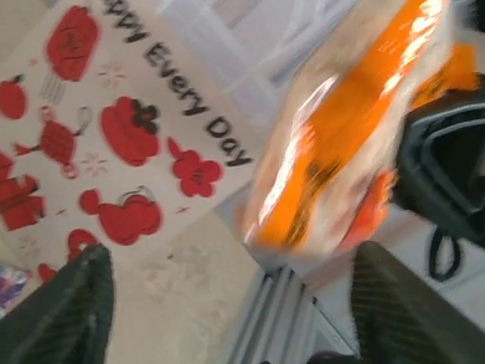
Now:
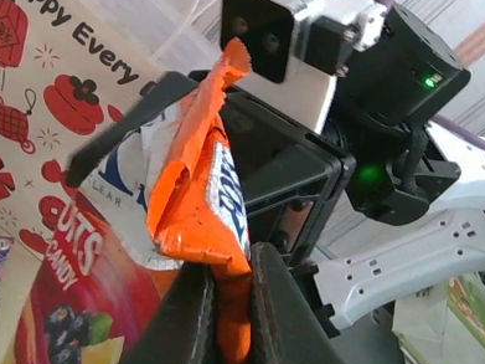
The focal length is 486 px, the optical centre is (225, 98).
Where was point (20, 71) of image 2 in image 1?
[79, 86]
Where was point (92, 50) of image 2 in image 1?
[162, 73]
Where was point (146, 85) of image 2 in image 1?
[215, 120]
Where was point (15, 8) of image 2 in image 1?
[88, 19]
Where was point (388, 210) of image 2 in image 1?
moved
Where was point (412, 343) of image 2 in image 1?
out of view
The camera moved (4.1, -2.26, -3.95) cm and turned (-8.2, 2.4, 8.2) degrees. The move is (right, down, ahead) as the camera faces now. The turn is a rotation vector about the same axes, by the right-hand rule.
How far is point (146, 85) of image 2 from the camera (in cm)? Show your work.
In image 1: (215, 120)
Lens distortion: small
Without the rotation = (215, 120) rotated by (8.2, -2.4, -8.2) degrees = (193, 53)
Disparity in x = 193 - 146 = 47 px
Pixels from centre = 193 - 225 = -32 px
Depth = (focal length * move right - pixels from centre * move ahead) / disparity = (486 * 4.1 - (-32) * (-3.95)) / 47 = (1992.6 - 126.4) / 47 = 1866.2 / 47 = 39.7 cm
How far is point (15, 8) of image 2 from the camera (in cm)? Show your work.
In image 1: (88, 19)
Lens distortion: small
Without the rotation = (88, 19) rotated by (8.2, -2.4, -8.2) degrees = (46, -33)
Disparity in y = -33 - 8 = -41 px
Pixels from centre = -33 - 98 = -131 px
Depth = (focal length * move down - pixels from centre * move ahead) / disparity = (486 * (-2.26) - (-131) * (-3.95)) / (-41) = (-1098.36 - 517.45) / (-41) = -1615.81 / (-41) = 39.4 cm
